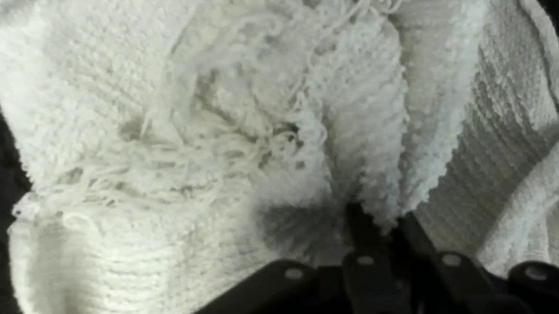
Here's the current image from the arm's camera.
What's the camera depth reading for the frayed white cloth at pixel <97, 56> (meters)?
~0.163 m
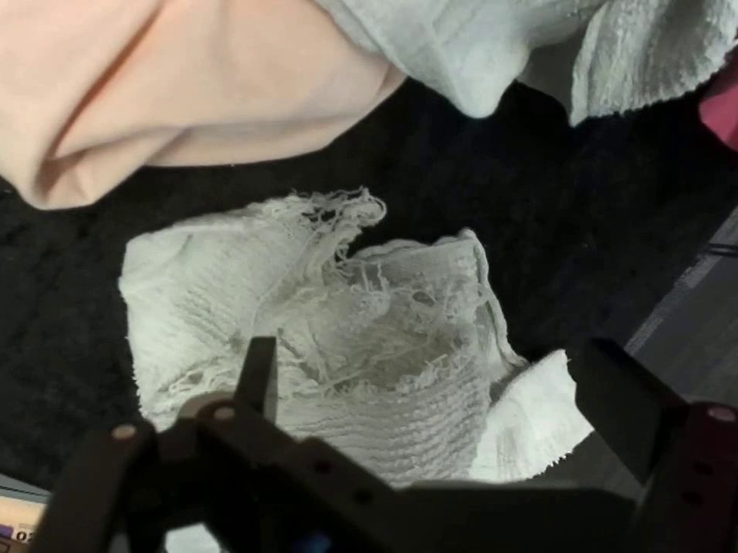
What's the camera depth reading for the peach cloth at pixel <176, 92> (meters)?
~0.164 m
